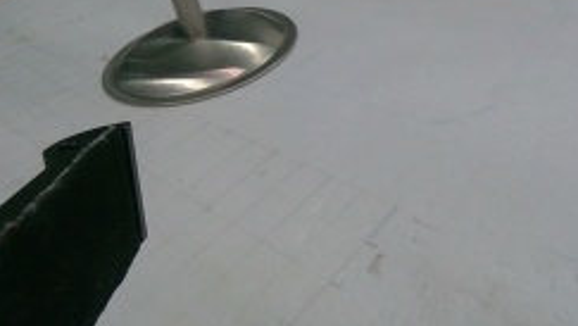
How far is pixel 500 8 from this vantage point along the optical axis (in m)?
0.351

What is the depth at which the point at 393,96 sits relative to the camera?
0.292 meters

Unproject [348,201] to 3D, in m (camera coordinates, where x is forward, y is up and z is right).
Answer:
(0.234, -0.017, 0.027)

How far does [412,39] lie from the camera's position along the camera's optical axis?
340 mm

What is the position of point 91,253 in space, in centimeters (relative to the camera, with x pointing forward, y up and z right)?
(7.7, -1.3, -2.8)

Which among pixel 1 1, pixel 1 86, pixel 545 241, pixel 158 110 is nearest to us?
pixel 545 241

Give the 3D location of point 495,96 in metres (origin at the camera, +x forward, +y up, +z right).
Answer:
(0.270, 0.036, 0.112)

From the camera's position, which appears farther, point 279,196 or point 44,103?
point 44,103

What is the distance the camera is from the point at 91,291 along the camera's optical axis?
0.077 m

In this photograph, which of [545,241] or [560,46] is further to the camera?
[560,46]

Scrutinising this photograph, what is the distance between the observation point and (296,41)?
372 millimetres

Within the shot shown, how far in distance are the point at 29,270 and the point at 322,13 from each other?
0.370m

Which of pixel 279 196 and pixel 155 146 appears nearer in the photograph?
pixel 279 196

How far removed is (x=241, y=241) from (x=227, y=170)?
53 millimetres

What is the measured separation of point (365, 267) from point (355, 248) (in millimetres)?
10

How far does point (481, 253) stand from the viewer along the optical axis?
0.195 m

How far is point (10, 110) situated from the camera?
380 mm

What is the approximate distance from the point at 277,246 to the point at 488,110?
0.432ft

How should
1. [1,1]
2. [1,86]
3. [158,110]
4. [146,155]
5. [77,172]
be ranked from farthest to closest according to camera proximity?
[1,1]
[1,86]
[158,110]
[146,155]
[77,172]

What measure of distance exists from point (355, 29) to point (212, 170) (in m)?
0.166

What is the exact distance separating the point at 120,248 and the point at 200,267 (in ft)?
0.466

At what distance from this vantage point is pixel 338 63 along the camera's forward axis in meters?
0.336

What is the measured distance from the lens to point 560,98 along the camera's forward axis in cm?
25.7
